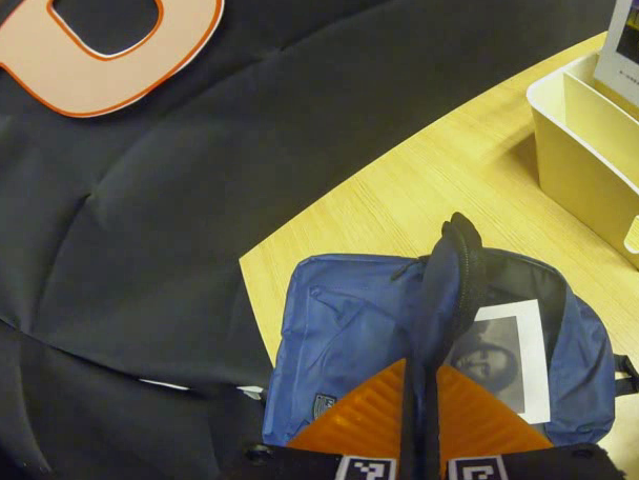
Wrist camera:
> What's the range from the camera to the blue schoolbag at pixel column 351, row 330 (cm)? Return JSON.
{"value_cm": 38.8}
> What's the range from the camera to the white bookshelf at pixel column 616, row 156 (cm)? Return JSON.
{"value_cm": 29.4}
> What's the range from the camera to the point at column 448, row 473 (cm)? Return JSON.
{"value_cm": 6.0}
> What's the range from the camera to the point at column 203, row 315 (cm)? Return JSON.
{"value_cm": 65.1}
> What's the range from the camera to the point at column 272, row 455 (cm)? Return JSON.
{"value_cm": 7.3}
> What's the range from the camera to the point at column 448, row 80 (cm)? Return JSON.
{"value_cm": 51.5}
